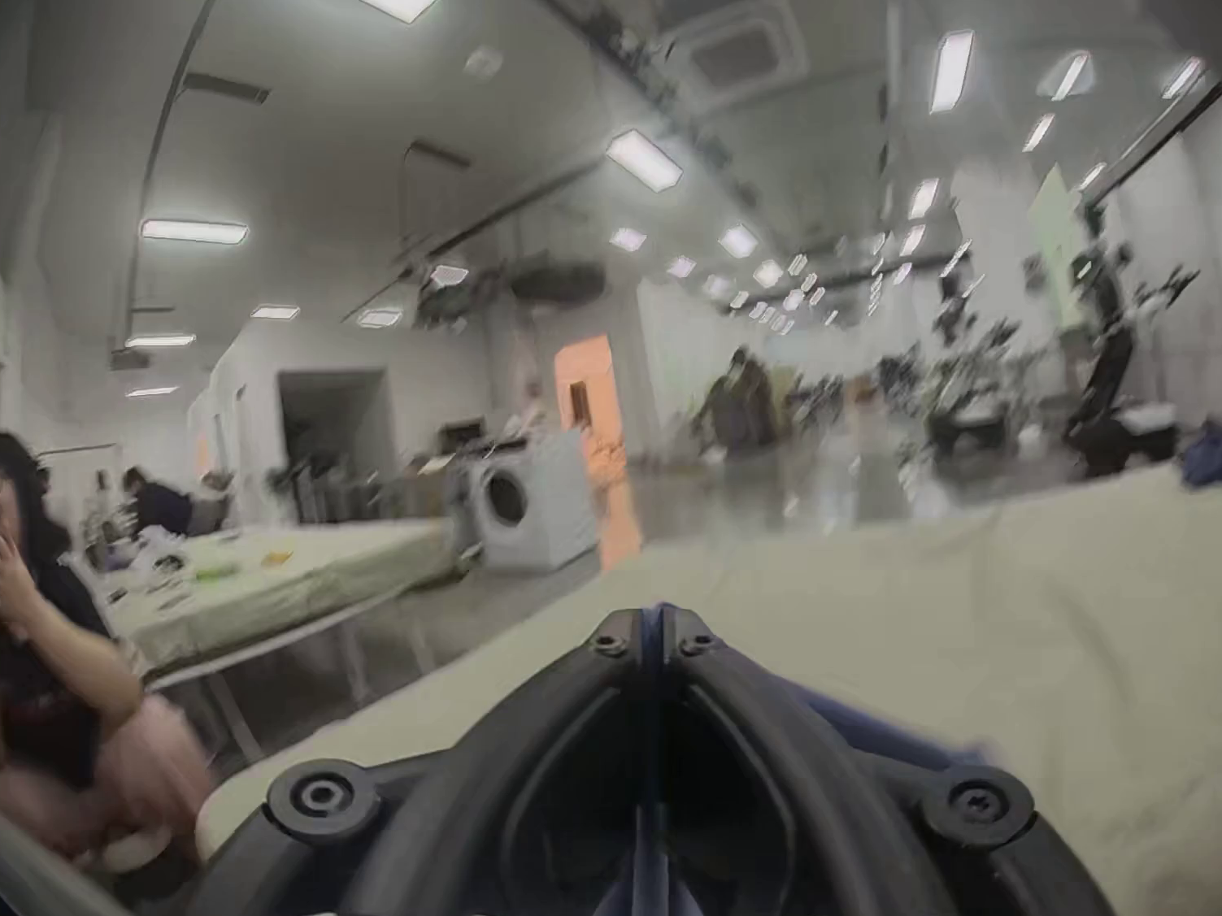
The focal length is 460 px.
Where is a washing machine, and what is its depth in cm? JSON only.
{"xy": [534, 511], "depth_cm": 269.1}
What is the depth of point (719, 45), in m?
2.630
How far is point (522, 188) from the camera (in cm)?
722.3
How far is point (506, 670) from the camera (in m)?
0.609
